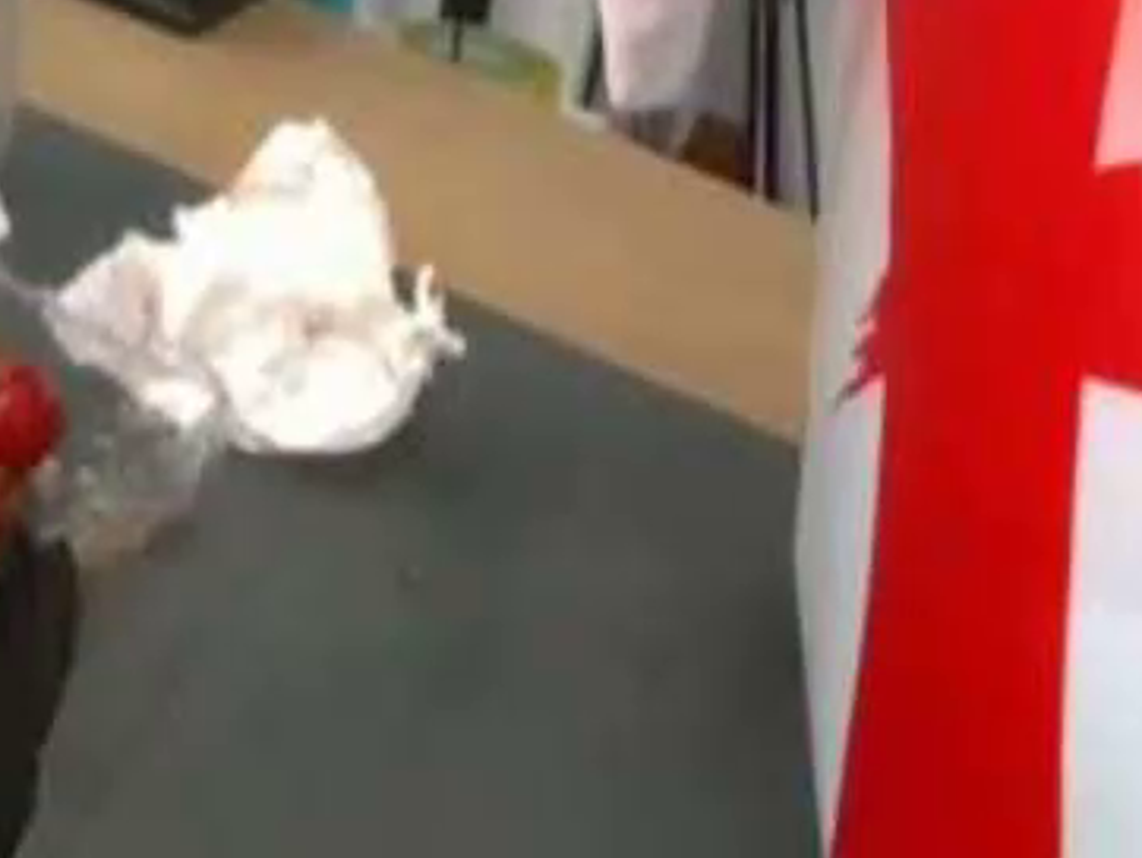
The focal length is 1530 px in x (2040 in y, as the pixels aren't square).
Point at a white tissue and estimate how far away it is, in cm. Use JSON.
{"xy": [263, 313], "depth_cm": 43.7}
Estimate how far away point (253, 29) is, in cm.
74.4
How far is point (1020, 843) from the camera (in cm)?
22.0
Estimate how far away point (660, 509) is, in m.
0.486
